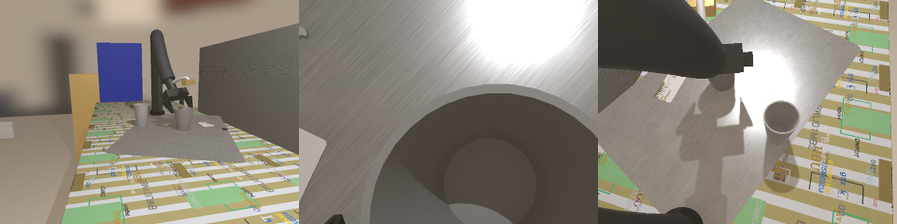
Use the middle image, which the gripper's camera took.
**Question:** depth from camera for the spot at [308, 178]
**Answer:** Roughly 0.198 meters.

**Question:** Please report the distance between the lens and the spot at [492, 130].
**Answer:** Roughly 0.162 meters.

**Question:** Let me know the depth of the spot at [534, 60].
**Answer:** Roughly 0.192 meters.

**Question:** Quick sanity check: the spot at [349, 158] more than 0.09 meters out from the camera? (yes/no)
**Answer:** Yes.

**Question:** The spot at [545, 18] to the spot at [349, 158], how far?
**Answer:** Roughly 0.151 meters.

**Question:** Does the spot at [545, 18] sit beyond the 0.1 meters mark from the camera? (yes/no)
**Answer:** Yes.

